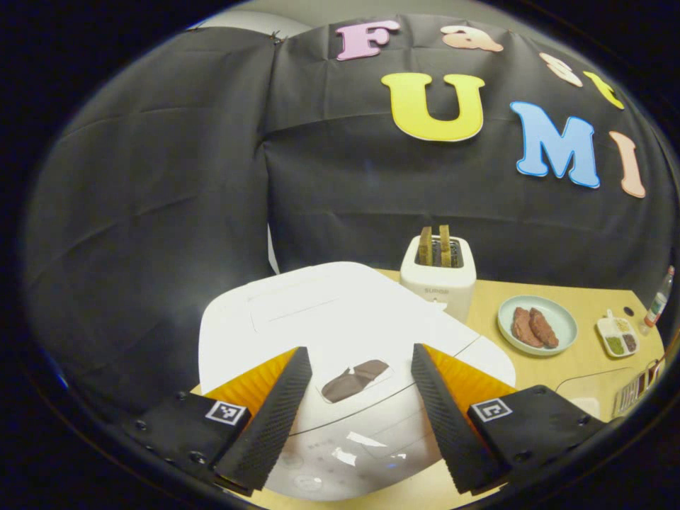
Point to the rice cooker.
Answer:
[342,319]

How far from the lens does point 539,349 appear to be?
0.872ft

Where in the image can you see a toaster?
(437,280)

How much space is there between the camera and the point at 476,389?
0.078 metres

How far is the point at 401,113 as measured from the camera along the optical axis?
0.583 m

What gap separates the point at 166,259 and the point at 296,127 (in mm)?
725

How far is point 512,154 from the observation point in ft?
1.589

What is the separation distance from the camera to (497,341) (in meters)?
0.354

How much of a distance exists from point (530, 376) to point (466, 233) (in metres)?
0.541

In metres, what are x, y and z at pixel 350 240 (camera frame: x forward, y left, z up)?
(0.832, -0.037, 0.061)

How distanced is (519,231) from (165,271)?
1.190m

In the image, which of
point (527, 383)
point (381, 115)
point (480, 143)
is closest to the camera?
point (527, 383)

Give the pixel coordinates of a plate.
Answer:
(562, 322)

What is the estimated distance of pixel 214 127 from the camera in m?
0.630

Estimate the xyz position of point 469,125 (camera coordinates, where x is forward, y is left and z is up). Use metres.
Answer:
(0.503, -0.389, 0.459)

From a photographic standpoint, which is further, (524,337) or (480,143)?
(480,143)

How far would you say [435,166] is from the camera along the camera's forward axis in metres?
0.612

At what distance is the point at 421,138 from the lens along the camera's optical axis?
0.588 metres

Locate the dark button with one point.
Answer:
(355, 380)

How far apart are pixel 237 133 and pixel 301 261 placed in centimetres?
68.1

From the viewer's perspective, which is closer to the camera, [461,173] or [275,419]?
[275,419]
